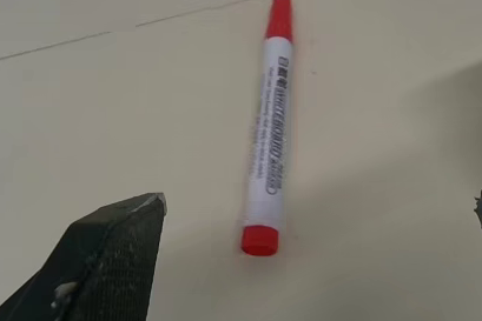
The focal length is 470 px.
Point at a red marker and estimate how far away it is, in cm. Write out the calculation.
Location: (269, 154)
Opposite edges: (257, 123), (286, 126)
Size in the image = √((286 - 257)² + (126 - 123)²) = 29 px
True size ≈ 1.3 cm
Distance from the camera = focal length × true size / size in the image = 470 × 1.3 / 29 = 21.1 cm
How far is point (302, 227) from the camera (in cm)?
18.3
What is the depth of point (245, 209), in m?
0.19
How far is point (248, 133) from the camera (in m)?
0.21
